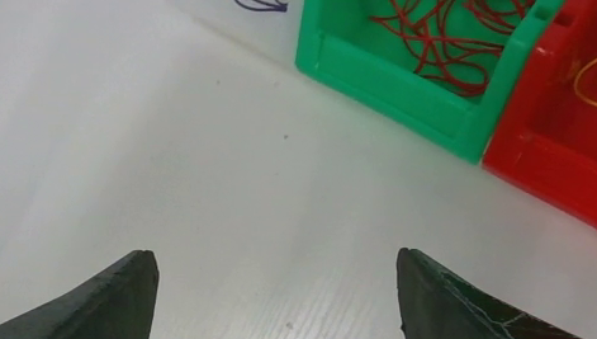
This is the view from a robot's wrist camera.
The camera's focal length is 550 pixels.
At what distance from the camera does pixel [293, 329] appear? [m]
Approximately 0.30m.
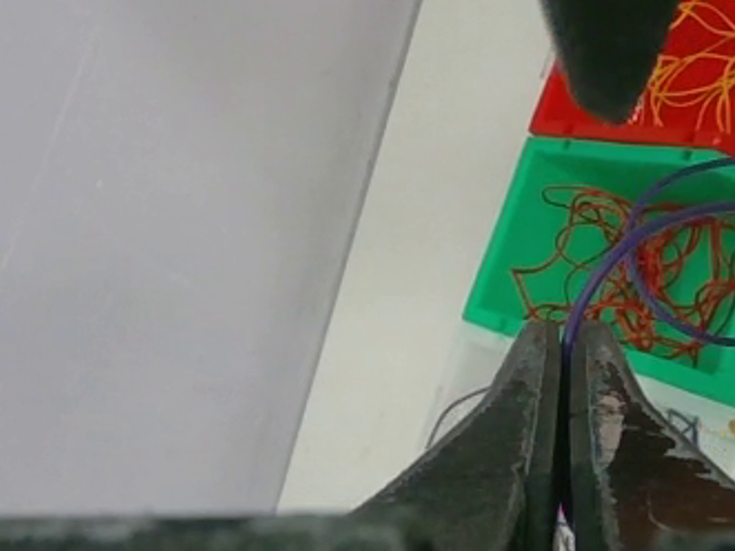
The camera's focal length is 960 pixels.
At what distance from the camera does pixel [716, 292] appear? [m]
Approximately 0.52m.
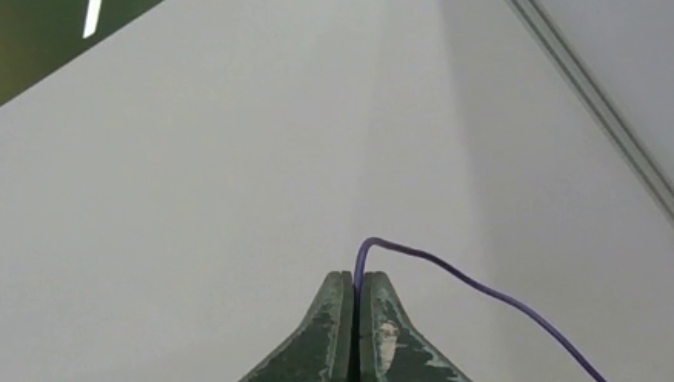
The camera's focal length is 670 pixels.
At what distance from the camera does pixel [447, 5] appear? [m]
Approximately 0.97m.
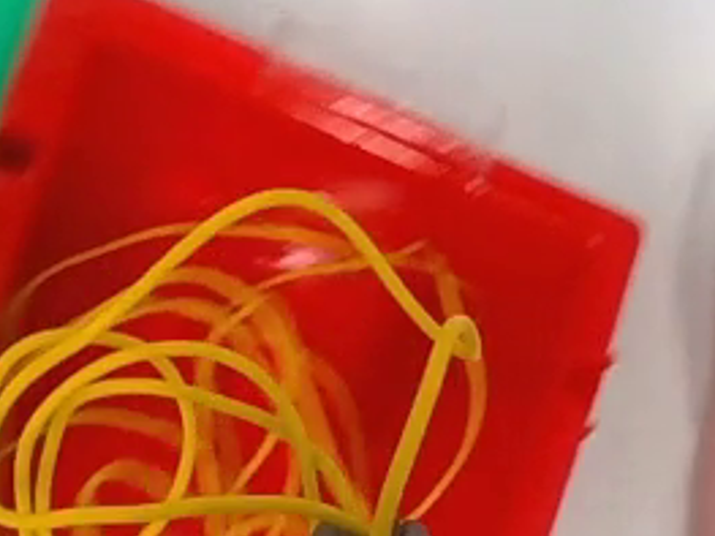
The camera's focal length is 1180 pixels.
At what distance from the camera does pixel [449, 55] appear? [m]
Approximately 0.31m.
